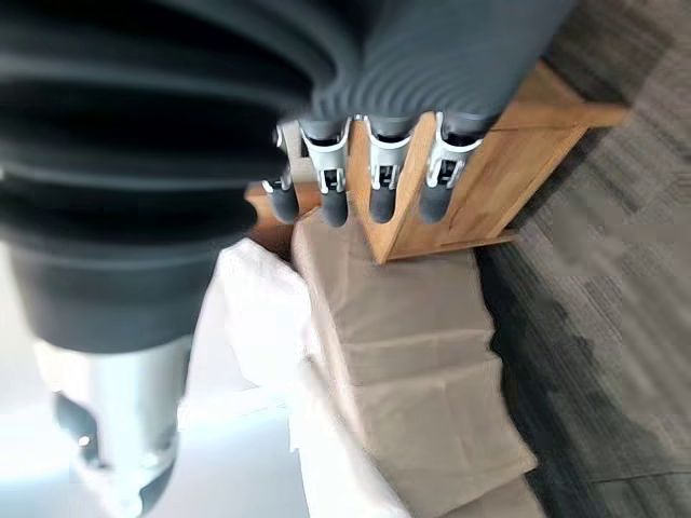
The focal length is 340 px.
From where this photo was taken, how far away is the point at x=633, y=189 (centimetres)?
The point at x=633, y=189 sits about 61.5 centimetres away.
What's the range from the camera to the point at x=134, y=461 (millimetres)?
I'd estimate 77 millimetres.
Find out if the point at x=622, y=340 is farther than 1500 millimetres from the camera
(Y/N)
N
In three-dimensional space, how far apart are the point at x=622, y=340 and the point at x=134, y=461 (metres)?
~0.846 metres
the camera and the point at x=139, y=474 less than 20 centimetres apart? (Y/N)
Y
